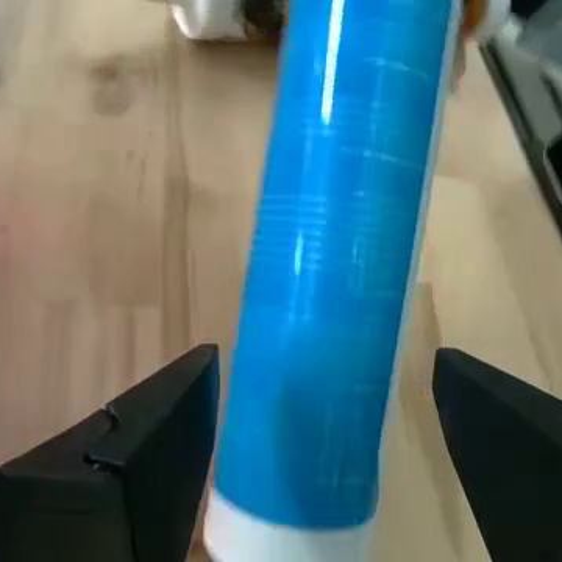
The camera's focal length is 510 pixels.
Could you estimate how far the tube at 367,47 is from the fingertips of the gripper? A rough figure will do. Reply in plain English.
The gap between the jaw tips and the tube at 367,47 is about 7 cm.
